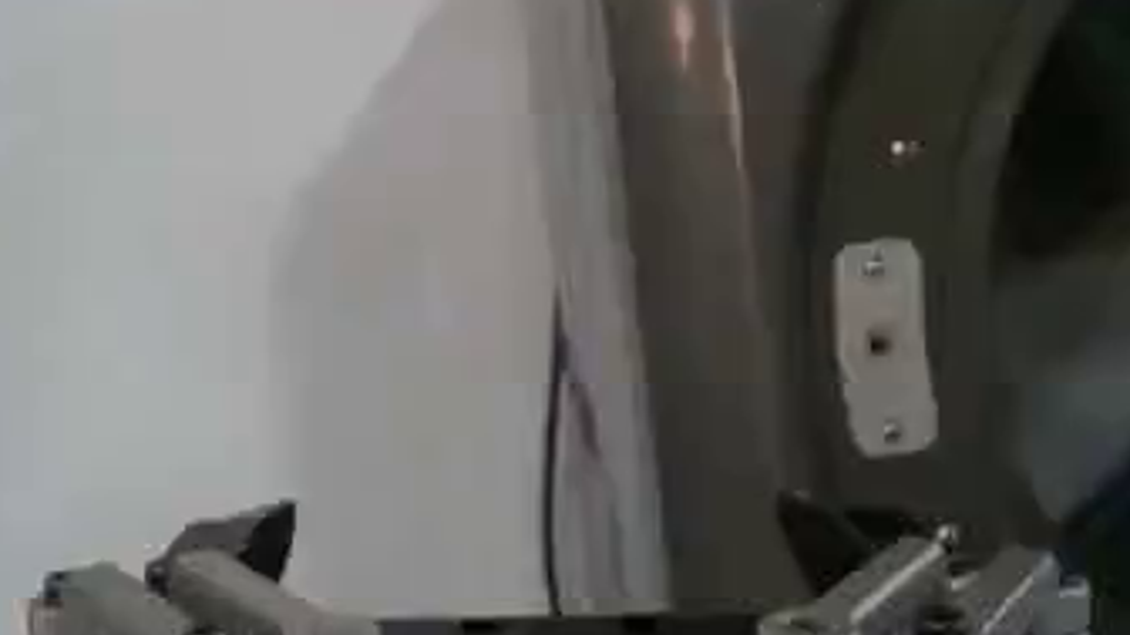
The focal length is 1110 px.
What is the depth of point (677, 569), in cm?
45.6
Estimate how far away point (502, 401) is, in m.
1.188
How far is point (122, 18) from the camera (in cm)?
119.4
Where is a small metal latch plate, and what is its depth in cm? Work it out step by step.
Location: (886, 384)
Edges: (873, 244), (894, 454)
Apparent span = √((894 − 873)² + (454 − 244)²) = 211 px
Real span ≈ 8.3 cm
Distance from the camera = focal length × real span ÷ apparent span = 1110 × 8.3 ÷ 211 = 43.7 cm
